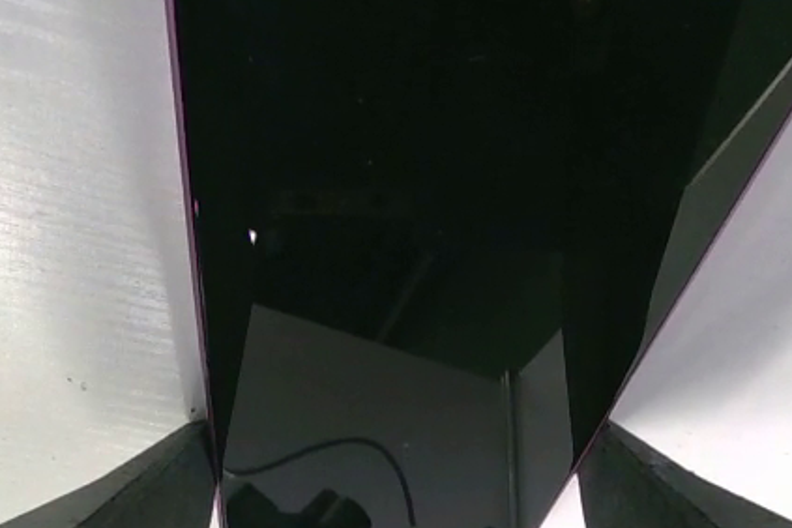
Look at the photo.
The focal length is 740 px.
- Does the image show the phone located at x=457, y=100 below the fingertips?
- no
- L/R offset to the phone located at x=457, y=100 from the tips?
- right: 0.3 inches
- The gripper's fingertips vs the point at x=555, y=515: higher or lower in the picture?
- higher
